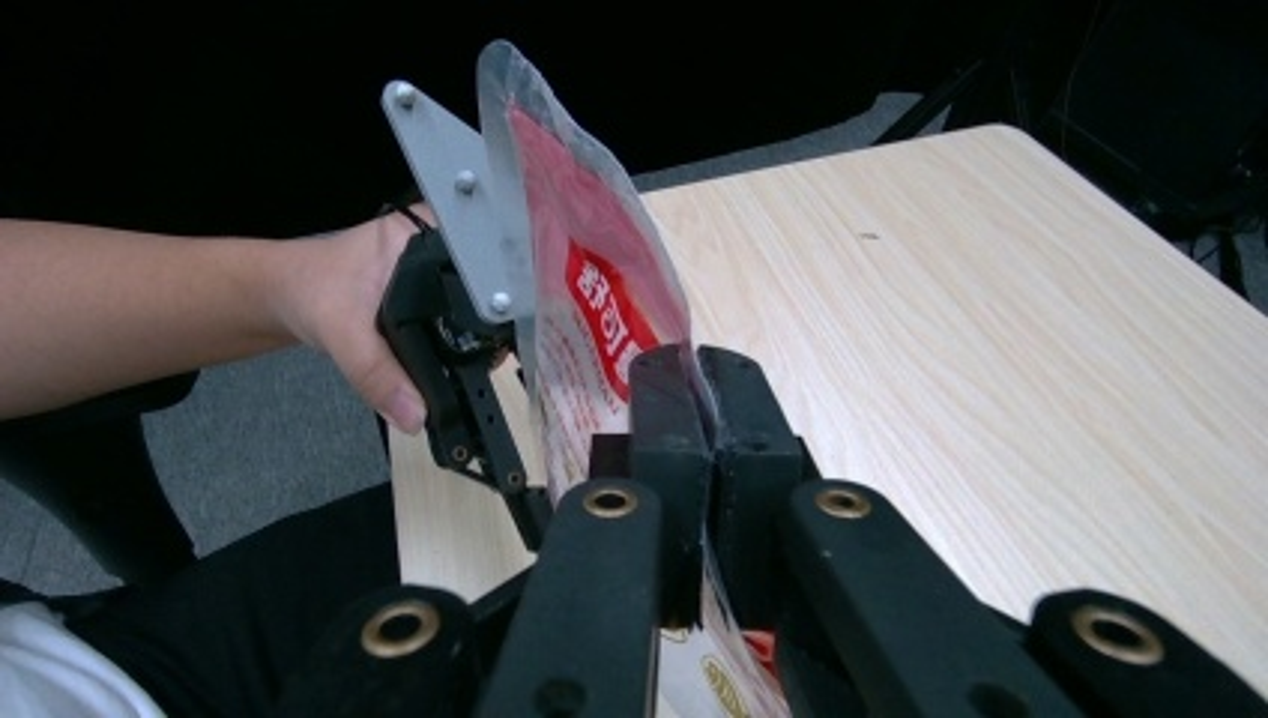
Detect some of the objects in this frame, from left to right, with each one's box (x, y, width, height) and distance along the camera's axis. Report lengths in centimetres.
black chair: [0, 371, 197, 212]; 42.5 cm
black chair: [1035, 0, 233, 296]; 125.9 cm

